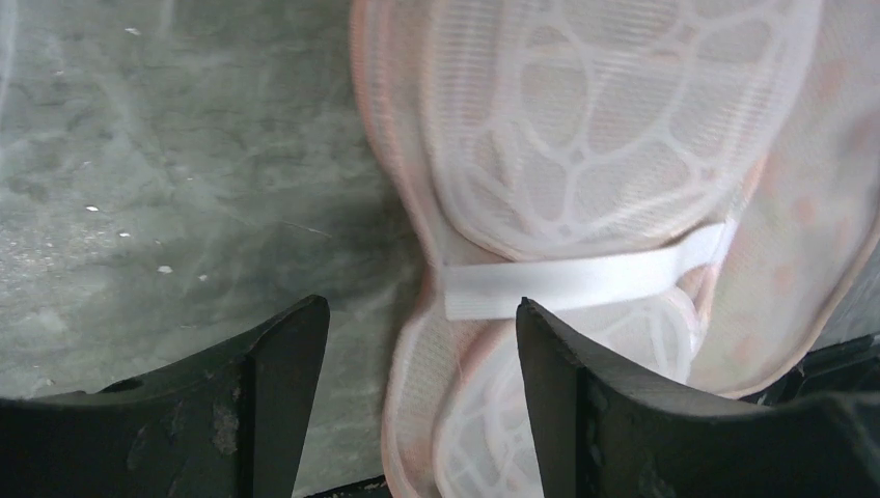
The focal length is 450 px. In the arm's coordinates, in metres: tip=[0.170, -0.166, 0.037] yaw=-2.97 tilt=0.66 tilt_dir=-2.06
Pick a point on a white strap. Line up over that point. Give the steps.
White strap: at (573, 284)
Going straight down, the gripper lands at: (390, 271)
Error right in the picture ≈ 0.067 m
Error up in the picture ≈ -0.007 m
Picture right, in the arm's axes = (cos(yaw), sin(yaw)) = (cos(-2.97), sin(-2.97)) = (-0.985, -0.171)
Picture up, in the arm's axes = (-sin(yaw), cos(yaw)) = (0.171, -0.985)
Move = error right · picture right + error up · picture up = 0.067 · (-0.985, -0.171) + (-0.007) · (0.171, -0.985) = (-0.067, -0.005) m
Target = tip + move = (0.170, -0.166) + (-0.067, -0.005) = (0.103, -0.171) m
Length of the move = √((-0.067)² + (-0.005)²) = 0.067 m
Lined up to begin with (within 0.02 m)? 0.067 ≥ 0.02, so no
